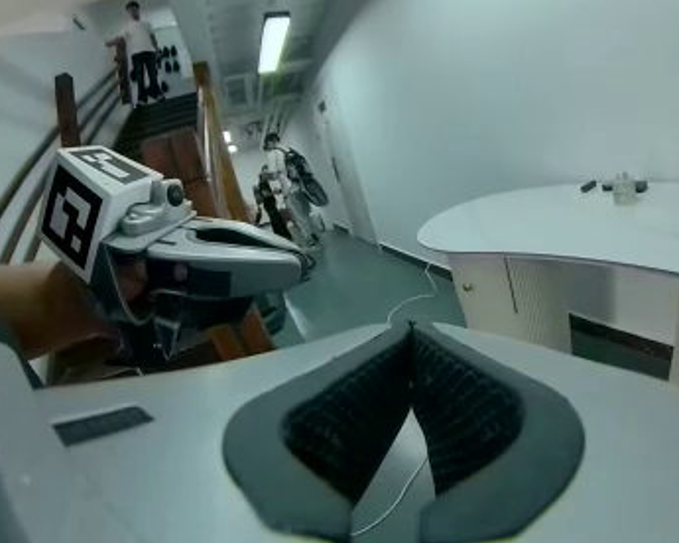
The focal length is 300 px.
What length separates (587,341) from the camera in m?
1.141

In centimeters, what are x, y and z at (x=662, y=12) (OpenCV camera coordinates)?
(85.8, -65.5, 28.9)

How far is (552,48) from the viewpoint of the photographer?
67.9 cm

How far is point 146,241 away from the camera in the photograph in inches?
7.87

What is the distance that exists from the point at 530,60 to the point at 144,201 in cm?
128.1

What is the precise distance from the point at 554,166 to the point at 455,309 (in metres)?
1.175

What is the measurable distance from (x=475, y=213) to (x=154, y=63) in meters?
5.424

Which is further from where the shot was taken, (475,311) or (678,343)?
(475,311)

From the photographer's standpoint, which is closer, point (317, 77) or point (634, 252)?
point (634, 252)

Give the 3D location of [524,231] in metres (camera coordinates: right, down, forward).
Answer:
(0.517, -0.093, 0.732)

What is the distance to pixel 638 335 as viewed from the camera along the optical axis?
89.5 cm

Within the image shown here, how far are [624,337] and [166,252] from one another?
1571 millimetres

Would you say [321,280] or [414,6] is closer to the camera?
[414,6]

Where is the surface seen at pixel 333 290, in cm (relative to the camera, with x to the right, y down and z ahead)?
(-5.7, 17.9, 296.5)

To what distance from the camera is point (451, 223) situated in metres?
1.023

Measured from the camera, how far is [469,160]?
56.26 inches

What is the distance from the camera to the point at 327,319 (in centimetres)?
250.1

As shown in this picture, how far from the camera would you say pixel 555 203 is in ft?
2.618

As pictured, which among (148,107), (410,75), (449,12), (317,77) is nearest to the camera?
(449,12)

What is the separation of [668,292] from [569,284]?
0.462 meters

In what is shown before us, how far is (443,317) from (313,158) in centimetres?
369.8

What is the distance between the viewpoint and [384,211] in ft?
9.609

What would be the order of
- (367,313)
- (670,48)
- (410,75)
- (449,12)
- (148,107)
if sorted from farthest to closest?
(148,107) → (367,313) → (410,75) → (449,12) → (670,48)
